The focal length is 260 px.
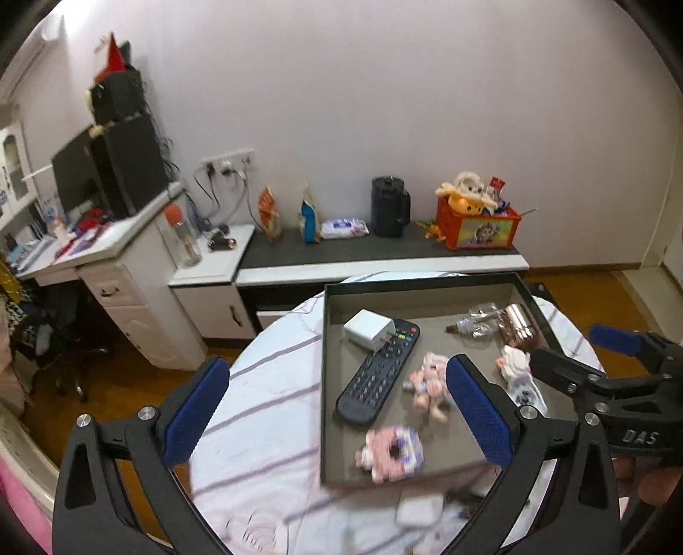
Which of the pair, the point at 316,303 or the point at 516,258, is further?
the point at 516,258

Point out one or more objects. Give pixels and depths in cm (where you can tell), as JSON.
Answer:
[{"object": "dark-rimmed shallow tray", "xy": [422, 284], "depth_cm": 33.0}, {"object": "striped cloth", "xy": [264, 384], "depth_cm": 28.8}, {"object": "black remote", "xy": [377, 372], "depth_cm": 27.2}, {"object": "monitor", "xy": [77, 171]}, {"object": "white charger", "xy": [368, 330], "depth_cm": 29.8}, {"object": "pink ring toy", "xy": [392, 453]}]

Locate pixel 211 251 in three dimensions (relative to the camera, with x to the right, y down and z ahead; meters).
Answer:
(-0.521, -0.122, 1.017)

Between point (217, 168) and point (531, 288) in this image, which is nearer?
point (217, 168)

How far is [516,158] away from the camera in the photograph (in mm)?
917

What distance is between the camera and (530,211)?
1048 mm

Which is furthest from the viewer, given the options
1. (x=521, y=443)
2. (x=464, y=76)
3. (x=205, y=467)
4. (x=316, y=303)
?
(x=464, y=76)

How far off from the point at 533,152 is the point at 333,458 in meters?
1.41

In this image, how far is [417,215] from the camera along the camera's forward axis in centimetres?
114.0

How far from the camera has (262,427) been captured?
0.25 metres

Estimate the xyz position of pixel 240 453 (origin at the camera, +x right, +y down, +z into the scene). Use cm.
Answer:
(-10.0, 18.2, 22.1)

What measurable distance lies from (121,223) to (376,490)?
1.06 metres

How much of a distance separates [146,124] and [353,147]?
0.87m

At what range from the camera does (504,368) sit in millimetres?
246

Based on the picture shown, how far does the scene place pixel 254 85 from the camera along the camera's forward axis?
768 mm

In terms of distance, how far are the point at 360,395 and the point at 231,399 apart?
0.15 meters

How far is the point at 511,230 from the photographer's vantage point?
0.90 metres

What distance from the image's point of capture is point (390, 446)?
20.4cm
